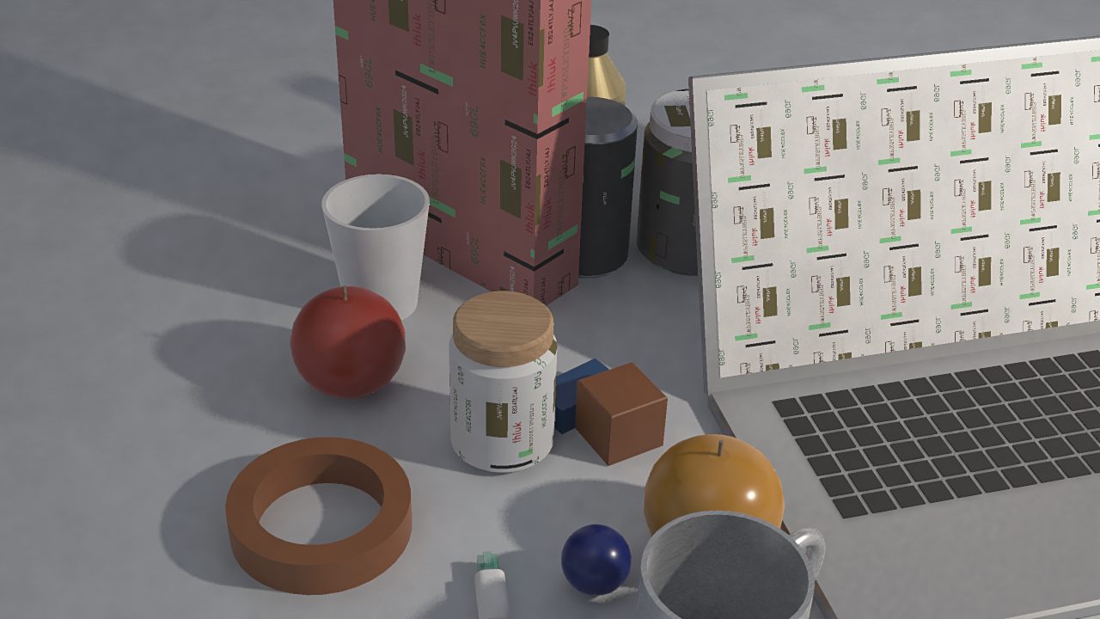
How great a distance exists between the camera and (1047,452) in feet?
2.886

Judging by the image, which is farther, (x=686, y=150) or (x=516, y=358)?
(x=686, y=150)

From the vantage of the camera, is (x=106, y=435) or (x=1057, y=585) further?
(x=106, y=435)

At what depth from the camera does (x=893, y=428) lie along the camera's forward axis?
35.16 inches

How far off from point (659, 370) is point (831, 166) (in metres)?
0.181

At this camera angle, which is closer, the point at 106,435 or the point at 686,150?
the point at 106,435

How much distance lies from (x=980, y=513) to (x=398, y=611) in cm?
35.1

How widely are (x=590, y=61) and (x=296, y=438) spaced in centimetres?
37.4

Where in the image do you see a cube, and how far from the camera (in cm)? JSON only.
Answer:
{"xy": [620, 413], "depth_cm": 85.5}

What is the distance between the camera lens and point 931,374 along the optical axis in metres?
0.941

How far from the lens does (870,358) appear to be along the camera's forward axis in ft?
3.096

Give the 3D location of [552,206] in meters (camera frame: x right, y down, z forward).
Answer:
(0.001, -0.071, 0.965)

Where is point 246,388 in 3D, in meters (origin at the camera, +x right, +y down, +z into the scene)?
(-0.203, 0.053, 0.929)

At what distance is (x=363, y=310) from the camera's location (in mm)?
889

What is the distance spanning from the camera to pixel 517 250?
98.4 cm

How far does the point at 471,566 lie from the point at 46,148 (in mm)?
607

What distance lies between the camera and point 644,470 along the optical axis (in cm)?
87.4

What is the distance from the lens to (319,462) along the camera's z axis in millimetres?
847
